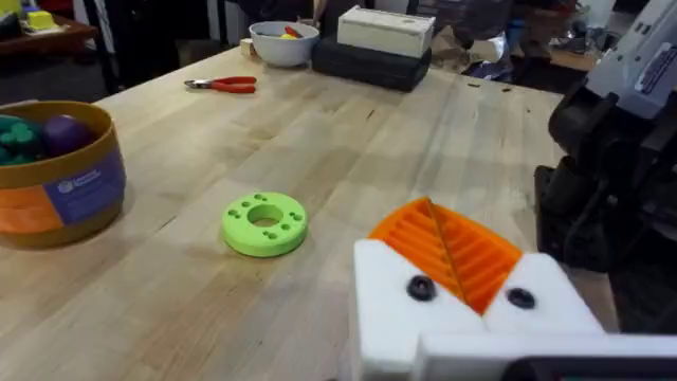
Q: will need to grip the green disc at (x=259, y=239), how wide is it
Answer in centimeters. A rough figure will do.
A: The green disc at (x=259, y=239): about 9 centimeters.
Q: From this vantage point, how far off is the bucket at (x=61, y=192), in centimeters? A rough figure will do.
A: 34 centimeters, roughly.
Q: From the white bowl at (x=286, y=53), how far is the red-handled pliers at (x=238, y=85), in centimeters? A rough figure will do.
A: approx 15 centimeters
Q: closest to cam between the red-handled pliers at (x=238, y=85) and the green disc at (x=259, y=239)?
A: The green disc is closer.
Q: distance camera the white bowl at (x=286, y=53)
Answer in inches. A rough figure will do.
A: 32 inches or so.
